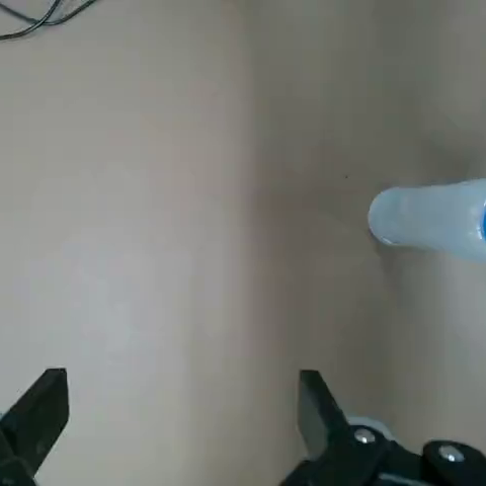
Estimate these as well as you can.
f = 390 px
Prompt: Q: lateral offset of the bottle from the end effector's fingertips.
Response: right: 26.1 cm

Prompt: How far away along the pointing direction is the bottle from the gripper fingertips?
Response: 22.9 cm

